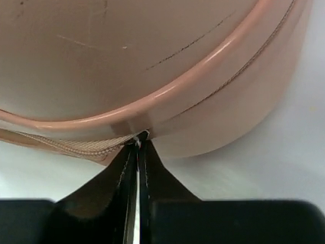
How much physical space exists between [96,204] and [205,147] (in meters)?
0.102

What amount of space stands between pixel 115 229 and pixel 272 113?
0.174 metres

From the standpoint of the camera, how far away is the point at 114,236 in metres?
0.062

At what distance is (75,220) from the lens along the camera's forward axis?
41mm

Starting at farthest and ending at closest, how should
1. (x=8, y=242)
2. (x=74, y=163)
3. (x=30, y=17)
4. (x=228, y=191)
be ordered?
(x=74, y=163)
(x=228, y=191)
(x=30, y=17)
(x=8, y=242)

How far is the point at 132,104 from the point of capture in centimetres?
10.1

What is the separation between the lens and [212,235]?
3.2 centimetres

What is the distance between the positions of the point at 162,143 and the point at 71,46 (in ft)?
0.259

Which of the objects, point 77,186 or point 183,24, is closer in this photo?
point 183,24

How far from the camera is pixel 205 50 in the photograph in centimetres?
9.4

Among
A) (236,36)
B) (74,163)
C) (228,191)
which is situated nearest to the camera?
(236,36)

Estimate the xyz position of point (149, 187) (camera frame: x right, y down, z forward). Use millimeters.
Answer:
(-4, 19, 90)

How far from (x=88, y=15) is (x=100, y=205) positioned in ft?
0.155

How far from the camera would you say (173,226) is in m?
0.032

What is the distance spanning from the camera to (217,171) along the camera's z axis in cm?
21.2

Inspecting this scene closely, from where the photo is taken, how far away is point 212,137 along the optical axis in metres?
0.160

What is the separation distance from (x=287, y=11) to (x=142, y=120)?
2.71 inches

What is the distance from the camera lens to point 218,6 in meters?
0.085

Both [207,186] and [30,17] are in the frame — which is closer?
[30,17]

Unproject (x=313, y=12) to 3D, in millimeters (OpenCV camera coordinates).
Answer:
(111, -81, 223)

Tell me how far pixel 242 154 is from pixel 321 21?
113 millimetres

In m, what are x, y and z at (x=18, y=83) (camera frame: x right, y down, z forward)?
(-0.044, -0.012, 0.089)

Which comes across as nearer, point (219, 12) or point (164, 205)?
point (164, 205)
